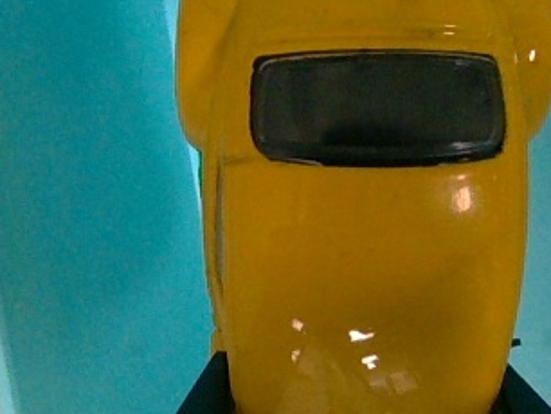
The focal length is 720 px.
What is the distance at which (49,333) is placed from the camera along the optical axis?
0.171 meters

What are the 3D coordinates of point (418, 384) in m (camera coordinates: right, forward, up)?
(0.016, 0.082, -0.020)

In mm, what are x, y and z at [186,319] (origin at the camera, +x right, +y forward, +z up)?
(-28, 225, -35)

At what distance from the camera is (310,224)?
7.8 centimetres

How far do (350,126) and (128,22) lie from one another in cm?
15.7

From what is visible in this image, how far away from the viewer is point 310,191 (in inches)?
3.04

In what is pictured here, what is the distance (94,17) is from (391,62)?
5.74 inches

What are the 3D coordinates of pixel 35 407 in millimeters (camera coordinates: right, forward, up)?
(-55, 163, -46)

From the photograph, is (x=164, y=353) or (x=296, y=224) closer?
(x=296, y=224)

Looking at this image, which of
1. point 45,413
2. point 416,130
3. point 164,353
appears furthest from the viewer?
point 164,353

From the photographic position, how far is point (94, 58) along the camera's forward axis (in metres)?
0.200

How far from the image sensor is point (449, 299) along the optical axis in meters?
0.079

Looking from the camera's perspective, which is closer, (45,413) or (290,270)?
(290,270)

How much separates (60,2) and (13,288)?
0.077m

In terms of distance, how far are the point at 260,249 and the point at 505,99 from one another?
0.103 feet

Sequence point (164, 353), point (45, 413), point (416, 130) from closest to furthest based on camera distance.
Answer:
1. point (416, 130)
2. point (45, 413)
3. point (164, 353)

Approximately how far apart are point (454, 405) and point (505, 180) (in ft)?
0.087

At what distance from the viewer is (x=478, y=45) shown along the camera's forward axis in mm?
78

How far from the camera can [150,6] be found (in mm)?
229

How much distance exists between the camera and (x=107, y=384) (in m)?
0.187

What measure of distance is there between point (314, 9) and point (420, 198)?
2.4 centimetres

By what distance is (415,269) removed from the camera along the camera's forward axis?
7.8 centimetres

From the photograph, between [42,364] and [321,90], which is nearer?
[321,90]
